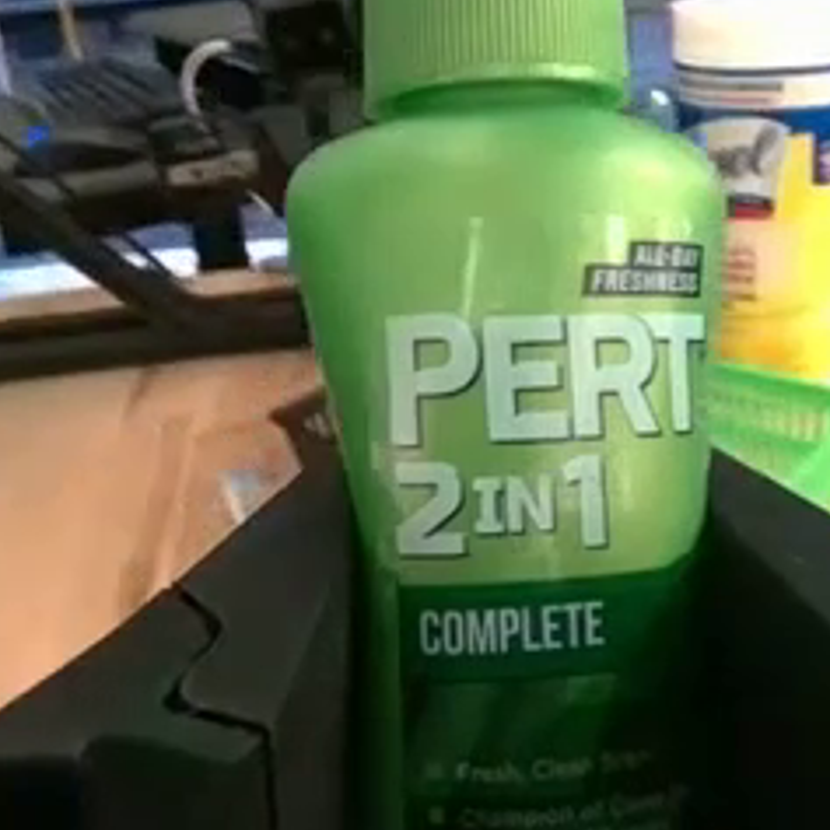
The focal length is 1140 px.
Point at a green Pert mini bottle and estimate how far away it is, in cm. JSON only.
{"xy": [513, 215], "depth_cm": 8.1}
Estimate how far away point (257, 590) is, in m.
0.074
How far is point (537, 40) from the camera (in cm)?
8.8
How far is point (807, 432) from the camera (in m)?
0.515
